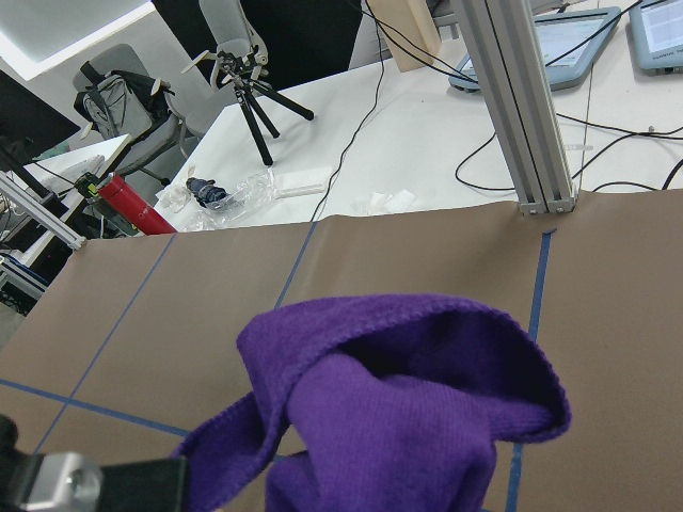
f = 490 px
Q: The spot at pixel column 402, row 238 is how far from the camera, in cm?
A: ~75 cm
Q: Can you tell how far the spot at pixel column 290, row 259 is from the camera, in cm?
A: ~85 cm
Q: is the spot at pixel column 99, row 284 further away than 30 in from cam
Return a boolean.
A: true
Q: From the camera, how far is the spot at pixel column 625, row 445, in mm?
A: ~446 mm
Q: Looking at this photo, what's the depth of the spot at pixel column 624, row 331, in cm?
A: ~51 cm
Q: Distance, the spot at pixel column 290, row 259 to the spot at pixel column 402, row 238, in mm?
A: ~209 mm
